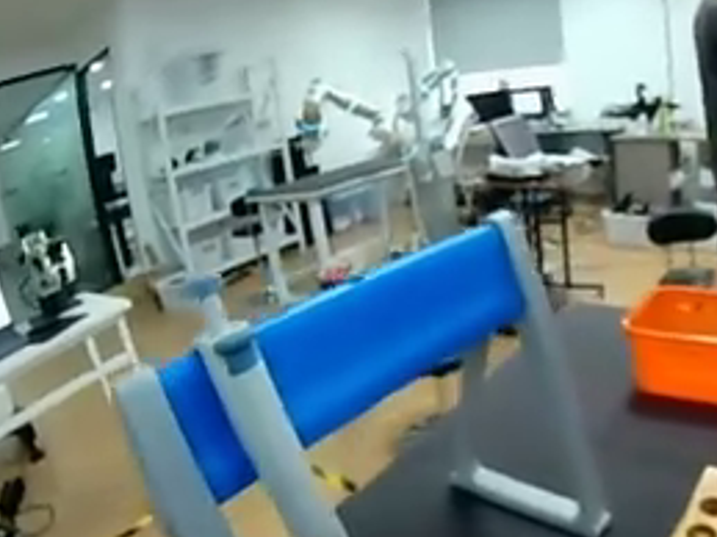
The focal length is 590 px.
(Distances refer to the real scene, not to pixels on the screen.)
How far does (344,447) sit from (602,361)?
1514mm

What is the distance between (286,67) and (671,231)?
420.3cm

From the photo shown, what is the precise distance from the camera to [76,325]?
5.341 feet

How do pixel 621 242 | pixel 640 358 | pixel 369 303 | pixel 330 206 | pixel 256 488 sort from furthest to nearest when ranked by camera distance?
pixel 330 206
pixel 621 242
pixel 256 488
pixel 640 358
pixel 369 303

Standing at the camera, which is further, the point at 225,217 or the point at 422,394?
the point at 225,217

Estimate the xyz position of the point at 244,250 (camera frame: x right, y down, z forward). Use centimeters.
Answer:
(-96.5, -16.4, 491.4)

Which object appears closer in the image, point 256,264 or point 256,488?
point 256,488

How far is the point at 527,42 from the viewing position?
5.617 meters

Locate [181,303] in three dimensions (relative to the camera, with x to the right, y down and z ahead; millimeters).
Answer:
(-1339, 218, 4270)

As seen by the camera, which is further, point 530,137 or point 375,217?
point 375,217

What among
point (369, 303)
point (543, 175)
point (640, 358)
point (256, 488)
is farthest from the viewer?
point (543, 175)

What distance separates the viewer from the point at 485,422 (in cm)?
64.5

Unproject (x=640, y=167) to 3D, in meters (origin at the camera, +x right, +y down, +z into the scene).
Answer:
(1.904, -0.748, 3.706)

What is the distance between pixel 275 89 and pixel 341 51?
0.971 m

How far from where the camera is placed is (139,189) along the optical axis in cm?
477.1

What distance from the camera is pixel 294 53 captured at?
5355mm

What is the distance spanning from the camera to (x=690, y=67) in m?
4.501

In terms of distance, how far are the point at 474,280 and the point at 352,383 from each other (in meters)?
0.118

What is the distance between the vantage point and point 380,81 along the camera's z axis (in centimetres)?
608.1

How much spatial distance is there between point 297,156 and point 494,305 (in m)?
5.159

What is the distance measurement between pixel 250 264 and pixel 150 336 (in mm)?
1356

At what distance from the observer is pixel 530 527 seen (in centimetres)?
46.4

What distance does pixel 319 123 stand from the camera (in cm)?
308.3
